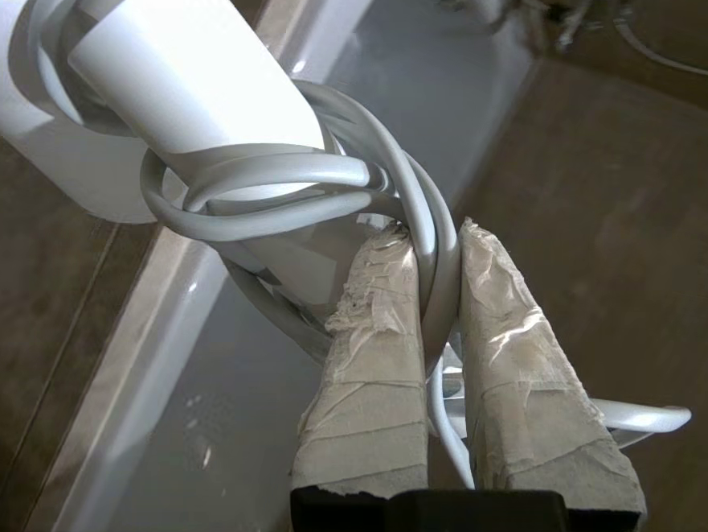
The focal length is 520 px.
distance from camera to pixel x=113, y=260 - 60.1 cm
sensor-to-pixel x=2, y=460 distance - 63.9 cm
closer: pixel x=137, y=302 or pixel x=664, y=99 - pixel x=137, y=302
lens-to-pixel x=175, y=395 distance - 68.5 cm
depth at pixel x=16, y=482 - 62.5 cm
distance camera to pixel x=49, y=213 - 66.4 cm
